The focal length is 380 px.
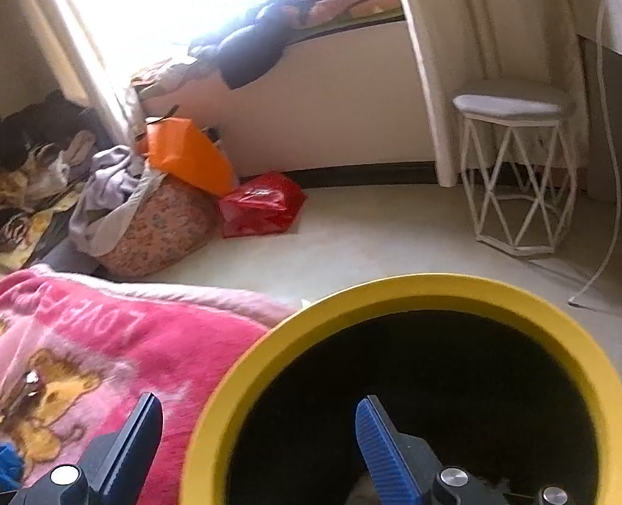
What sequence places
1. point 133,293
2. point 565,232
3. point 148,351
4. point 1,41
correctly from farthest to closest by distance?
point 1,41 → point 565,232 → point 133,293 → point 148,351

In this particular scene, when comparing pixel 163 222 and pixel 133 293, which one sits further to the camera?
pixel 163 222

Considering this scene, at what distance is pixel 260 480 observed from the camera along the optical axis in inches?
8.84

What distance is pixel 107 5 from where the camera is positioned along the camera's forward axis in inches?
57.83

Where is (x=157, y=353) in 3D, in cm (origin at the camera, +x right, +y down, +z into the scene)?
(-14.5, 9.3, 32.2)

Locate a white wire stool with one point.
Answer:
(514, 177)

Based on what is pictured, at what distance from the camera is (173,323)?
1.140ft

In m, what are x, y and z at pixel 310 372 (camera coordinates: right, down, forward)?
(0.001, 0.090, 0.271)

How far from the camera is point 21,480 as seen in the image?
22.5 centimetres

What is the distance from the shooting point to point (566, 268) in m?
0.881

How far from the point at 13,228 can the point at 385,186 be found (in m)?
1.673

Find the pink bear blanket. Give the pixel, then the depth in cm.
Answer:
(165, 360), 31.2 cm

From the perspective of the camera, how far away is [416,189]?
142.7 centimetres

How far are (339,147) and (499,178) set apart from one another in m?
0.648

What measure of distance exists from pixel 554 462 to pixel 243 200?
4.700 feet

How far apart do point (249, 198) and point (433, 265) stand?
0.794m

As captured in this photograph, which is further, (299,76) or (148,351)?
(299,76)

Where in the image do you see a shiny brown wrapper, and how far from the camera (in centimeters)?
(22, 390), 30.5 centimeters

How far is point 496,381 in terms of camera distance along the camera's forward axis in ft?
0.822

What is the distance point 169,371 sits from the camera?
0.302 m
